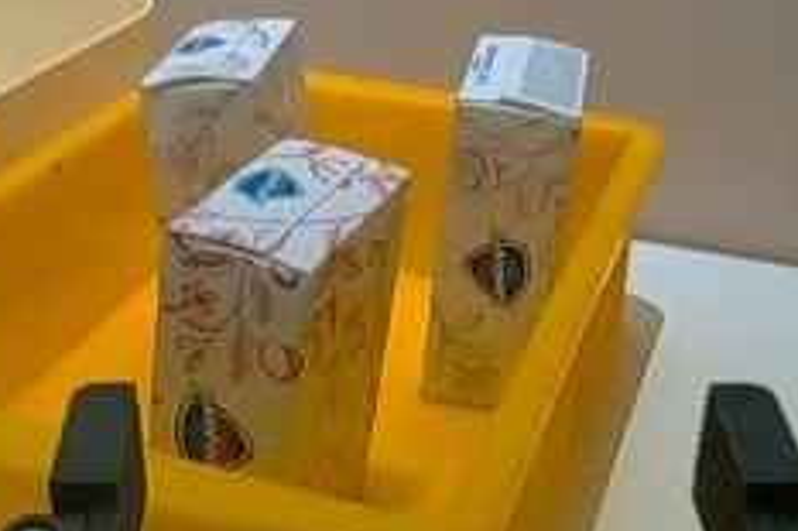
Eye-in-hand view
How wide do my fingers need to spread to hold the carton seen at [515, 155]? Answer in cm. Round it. The carton seen at [515, 155]: about 3 cm.
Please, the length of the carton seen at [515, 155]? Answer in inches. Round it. Roughly 4 in at its longest.
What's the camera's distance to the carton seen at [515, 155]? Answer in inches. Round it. It's roughly 15 in from the lens.
